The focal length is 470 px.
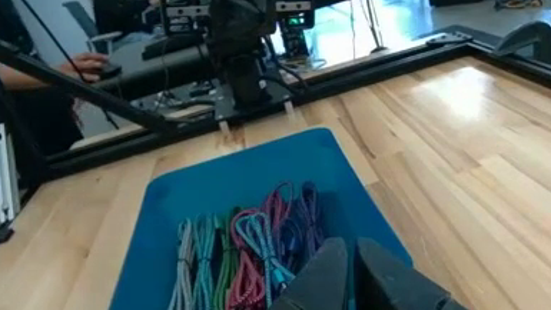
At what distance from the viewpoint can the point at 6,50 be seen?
68.7 centimetres

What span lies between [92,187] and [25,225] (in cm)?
9.7

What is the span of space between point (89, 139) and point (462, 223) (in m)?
0.697

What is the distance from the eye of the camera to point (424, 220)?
394mm

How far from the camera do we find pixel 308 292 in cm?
7.5

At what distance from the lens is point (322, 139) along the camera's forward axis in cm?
47.5

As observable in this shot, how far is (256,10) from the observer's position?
1.732ft

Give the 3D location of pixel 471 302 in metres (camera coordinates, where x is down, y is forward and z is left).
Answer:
(0.099, 0.299, -0.132)

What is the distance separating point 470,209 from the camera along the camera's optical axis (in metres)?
0.390

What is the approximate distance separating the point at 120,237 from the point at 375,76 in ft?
1.529

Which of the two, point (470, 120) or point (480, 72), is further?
point (480, 72)

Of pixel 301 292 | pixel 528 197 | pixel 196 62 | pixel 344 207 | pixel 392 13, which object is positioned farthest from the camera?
pixel 392 13

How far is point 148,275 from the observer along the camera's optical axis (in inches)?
15.04

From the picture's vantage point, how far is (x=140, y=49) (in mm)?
1268

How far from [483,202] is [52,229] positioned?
504 mm

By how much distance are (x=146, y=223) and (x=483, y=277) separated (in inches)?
11.09

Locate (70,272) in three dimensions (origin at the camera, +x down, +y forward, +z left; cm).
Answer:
(12.1, 48.6, 20.9)

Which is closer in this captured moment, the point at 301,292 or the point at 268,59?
the point at 301,292

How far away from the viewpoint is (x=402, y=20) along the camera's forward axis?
15.920 feet

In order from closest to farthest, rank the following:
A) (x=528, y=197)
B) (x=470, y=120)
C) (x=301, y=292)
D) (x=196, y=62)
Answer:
(x=301, y=292) < (x=528, y=197) < (x=470, y=120) < (x=196, y=62)

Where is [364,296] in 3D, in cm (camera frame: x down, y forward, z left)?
(2.8, 8.8, -1.7)

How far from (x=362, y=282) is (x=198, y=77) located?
1.043m

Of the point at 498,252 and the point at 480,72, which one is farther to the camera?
the point at 480,72
